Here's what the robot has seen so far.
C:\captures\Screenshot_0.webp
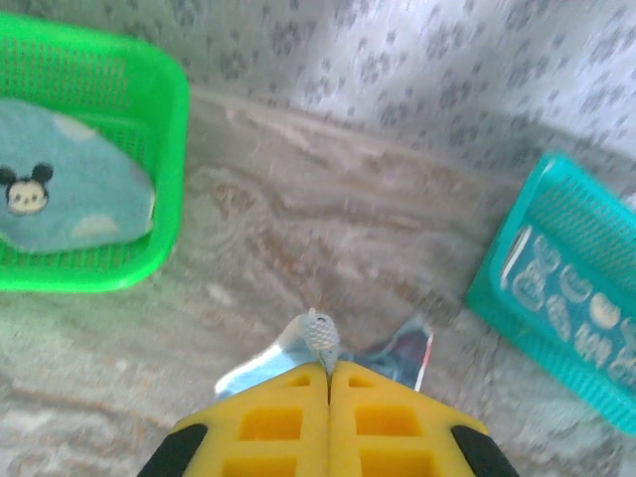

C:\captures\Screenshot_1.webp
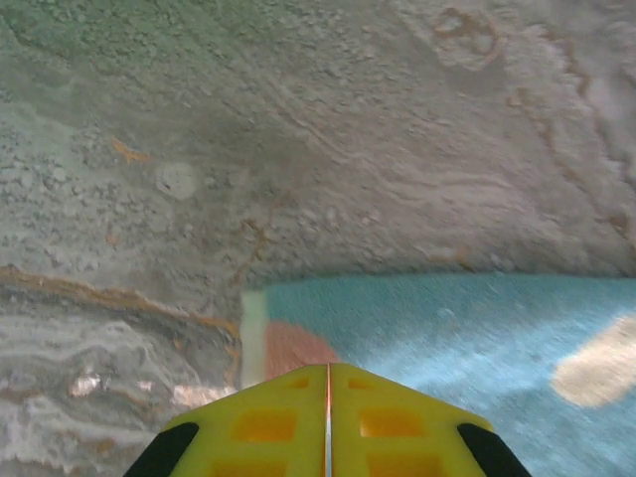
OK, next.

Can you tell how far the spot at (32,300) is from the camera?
about 10.6cm

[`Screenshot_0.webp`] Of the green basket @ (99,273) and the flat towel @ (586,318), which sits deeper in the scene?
the flat towel

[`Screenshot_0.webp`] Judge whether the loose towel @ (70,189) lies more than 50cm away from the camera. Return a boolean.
false

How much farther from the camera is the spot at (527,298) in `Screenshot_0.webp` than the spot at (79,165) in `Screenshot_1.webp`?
40.8cm

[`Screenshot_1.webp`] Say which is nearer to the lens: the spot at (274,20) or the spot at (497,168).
the spot at (274,20)

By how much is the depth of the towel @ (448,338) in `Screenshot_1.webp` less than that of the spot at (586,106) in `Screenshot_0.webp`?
38.5cm

